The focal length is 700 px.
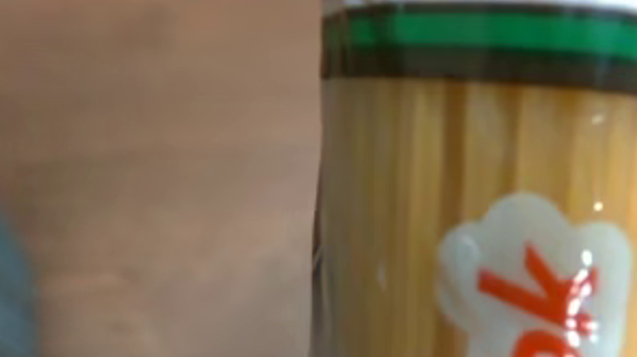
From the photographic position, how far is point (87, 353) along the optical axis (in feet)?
1.537

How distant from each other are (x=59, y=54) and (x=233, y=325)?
0.803ft

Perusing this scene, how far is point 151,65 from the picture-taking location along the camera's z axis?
56.6 centimetres

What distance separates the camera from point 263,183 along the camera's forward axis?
524 millimetres

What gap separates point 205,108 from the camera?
551mm

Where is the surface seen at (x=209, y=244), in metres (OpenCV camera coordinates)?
(-0.072, 0.046, 0.502)

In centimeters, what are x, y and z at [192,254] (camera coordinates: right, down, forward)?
(-8.3, 5.3, 49.9)

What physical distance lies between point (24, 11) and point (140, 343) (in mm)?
273

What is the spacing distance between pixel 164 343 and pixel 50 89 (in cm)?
20.8

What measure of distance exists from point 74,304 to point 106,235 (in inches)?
1.98

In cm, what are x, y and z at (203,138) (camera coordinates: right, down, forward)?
(-8.0, -2.7, 54.0)

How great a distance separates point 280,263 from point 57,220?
150 mm

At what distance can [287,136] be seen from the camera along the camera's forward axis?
0.541 meters

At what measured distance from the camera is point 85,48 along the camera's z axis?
571 millimetres

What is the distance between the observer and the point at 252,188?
1.715 feet

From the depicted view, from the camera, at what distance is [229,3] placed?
23.37 inches

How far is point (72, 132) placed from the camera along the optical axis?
1.772 feet
